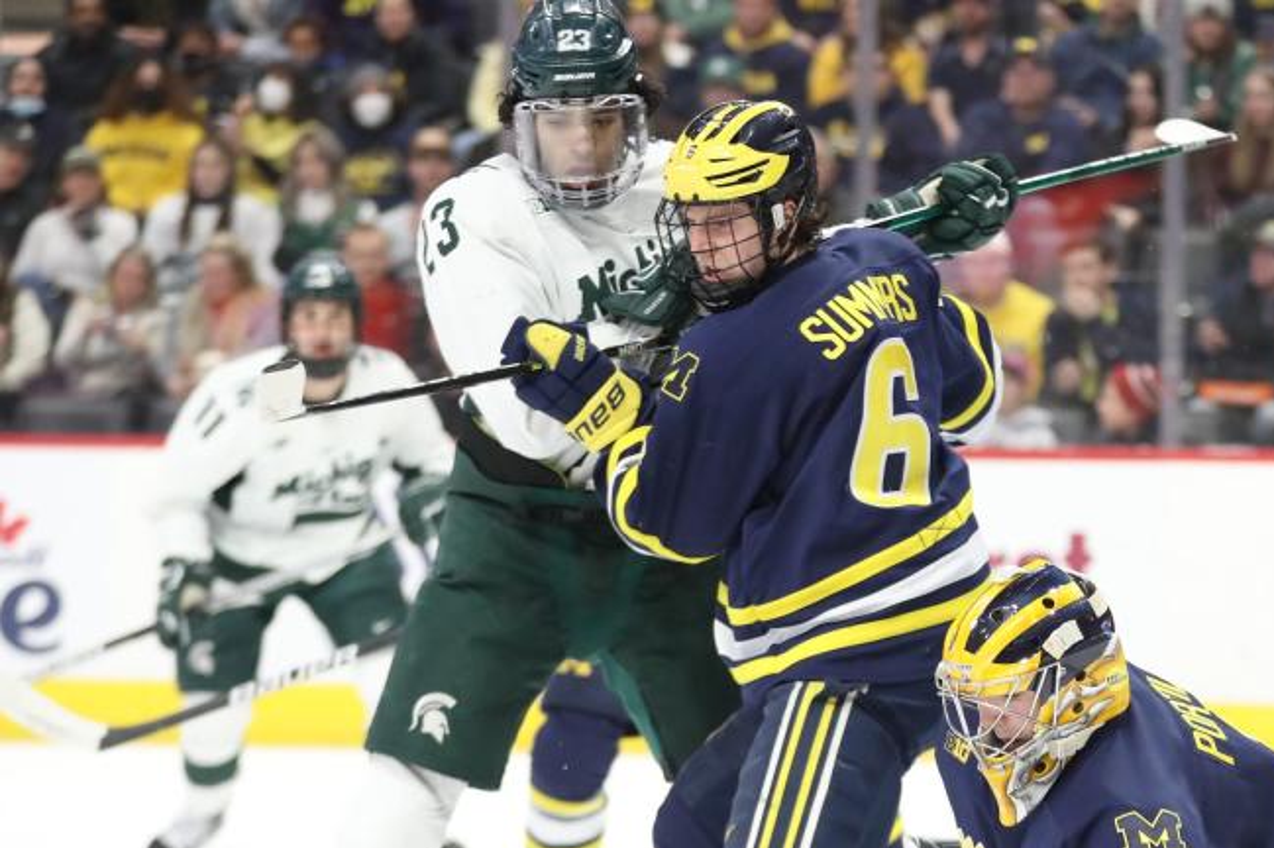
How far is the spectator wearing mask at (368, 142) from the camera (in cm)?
1648.4
